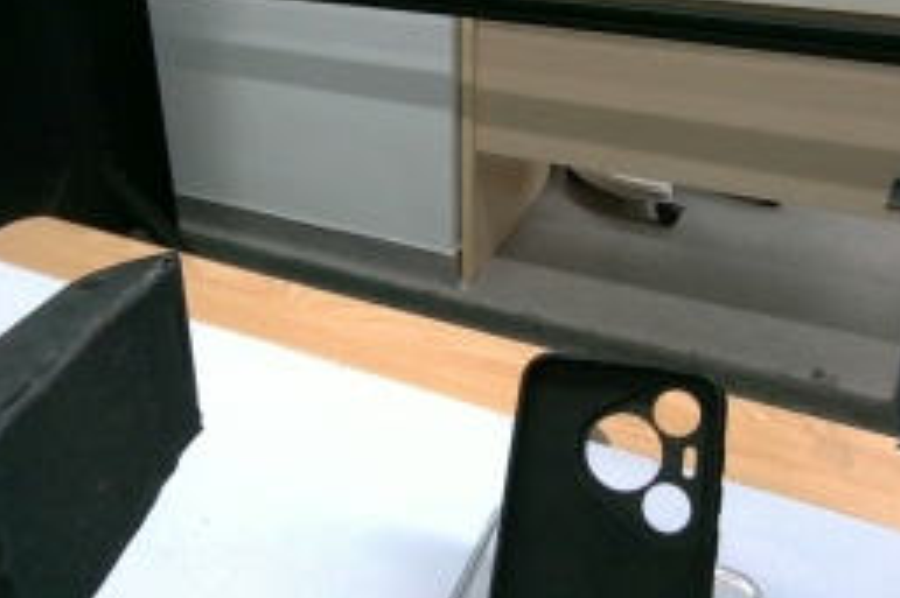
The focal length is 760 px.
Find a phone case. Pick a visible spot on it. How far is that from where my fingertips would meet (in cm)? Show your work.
Where the fingertips would meet: pixel (534, 278), depth ≈ 11.2 cm
Phone case: pixel (604, 526), depth ≈ 28.1 cm
Ahead = object depth - fingertip depth = 28.1 - 11.2 = 16.9 cm
Right of the fingertips ≈ 3.9 cm
Down from the fingertips ≈ 10.2 cm
Total distance = sqrt(ahead^2 + right^2 + down^2) = sqrt(16.9^2 + 3.9^2 + 10.2^2) = 20.1 cm
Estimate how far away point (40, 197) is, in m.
1.607
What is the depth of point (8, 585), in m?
0.061
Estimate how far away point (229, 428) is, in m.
0.433
